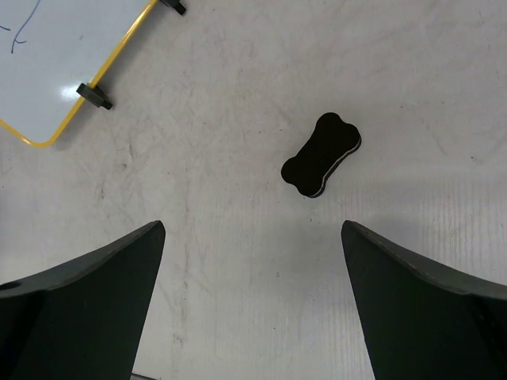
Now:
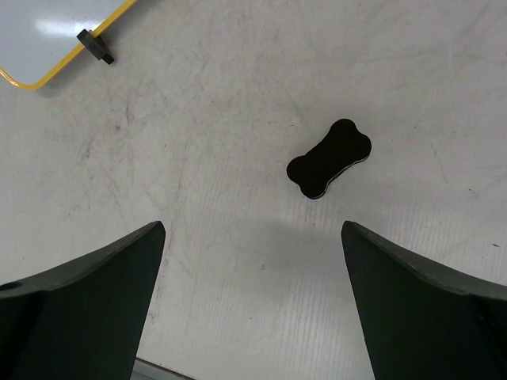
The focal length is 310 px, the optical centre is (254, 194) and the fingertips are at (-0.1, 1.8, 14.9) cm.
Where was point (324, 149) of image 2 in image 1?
[313, 146]
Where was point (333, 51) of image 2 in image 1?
[307, 51]
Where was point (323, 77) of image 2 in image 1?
[302, 78]
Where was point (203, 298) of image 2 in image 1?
[226, 315]
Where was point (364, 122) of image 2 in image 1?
[349, 112]
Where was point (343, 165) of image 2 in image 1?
[335, 158]
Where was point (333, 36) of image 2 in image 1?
[304, 38]
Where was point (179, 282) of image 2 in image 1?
[200, 302]
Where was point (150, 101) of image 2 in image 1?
[149, 135]
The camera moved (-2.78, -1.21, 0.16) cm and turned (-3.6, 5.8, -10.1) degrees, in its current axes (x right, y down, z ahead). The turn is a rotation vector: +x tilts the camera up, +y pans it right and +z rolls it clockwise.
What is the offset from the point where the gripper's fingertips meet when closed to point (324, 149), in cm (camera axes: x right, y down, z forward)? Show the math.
In image 1: (313, 146)
Lens distortion: small
Without the rotation = (313, 146) rotated by (3.6, -5.8, 10.1) degrees = (291, 135)
Disparity in x = 291 − 324 = -33 px
Pixels from centre = 291 − 254 = 37 px
Depth = (focal length × move right − pixels from centre × move ahead) ÷ disparity = (310 × (-2.78) − 37 × 0.16) ÷ (-33) = (-861.8 − 5.92) ÷ (-33) = -867.72 ÷ (-33) = 26.3 cm
Right of the camera = (x − centre x) × depth ÷ focal length = (324 − 254) × 26.3 ÷ 310 = 5.9 cm
Down from the camera = (y − centre y) × depth ÷ focal length = (149 − 194) × 26.3 ÷ 310 = -3.8 cm
From the fingertips = (right, down, depth) − fingertips = (5.9, -3.8, 26.3) − (-0.1, 1.8, 14.9) = (6.0, -5.6, 11.4) cm
If I closed now, would that point be between the fingertips? no
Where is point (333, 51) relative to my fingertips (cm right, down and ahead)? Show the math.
In image 1: (307, 51)
Lens distortion: small
Without the rotation = (307, 51) rotated by (3.6, -5.8, 10.1) degrees = (303, 38)
Disparity in x = 303 − 333 = -30 px
Pixels from centre = 303 − 254 = 49 px
Depth = (focal length × move right − pixels from centre × move ahead) ÷ disparity = (310 × (-2.78) − 49 × 0.16) ÷ (-30) = (-861.8 − 7.84) ÷ (-30) = -869.64 ÷ (-30) = 29.0 cm
Right of the camera = (x − centre x) × depth ÷ focal length = (333 − 254) × 29.0 ÷ 310 = 7.4 cm
Down from the camera = (y − centre y) × depth ÷ focal length = (51 − 194) × 29.0 ÷ 310 = -13.4 cm
From the fingertips = (right, down, depth) − fingertips = (7.4, -13.4, 29.0) − (-0.1, 1.8, 14.9) = (7.5, -15.2, 14.1) cm
If I closed now, would that point be between the fingertips? no
